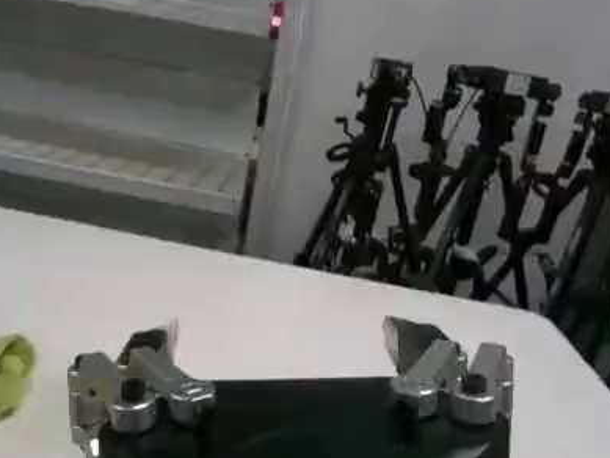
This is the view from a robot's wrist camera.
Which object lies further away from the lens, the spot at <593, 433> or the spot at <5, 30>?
The spot at <5, 30>, by depth.
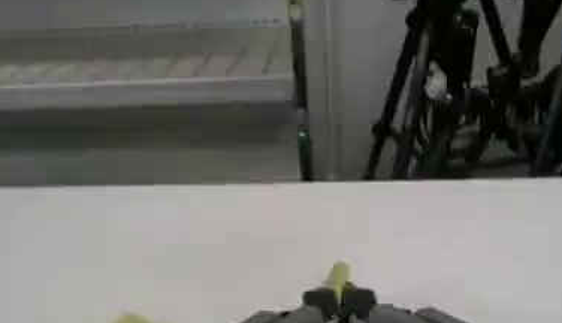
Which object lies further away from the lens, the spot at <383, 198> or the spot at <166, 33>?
The spot at <166, 33>, by depth.
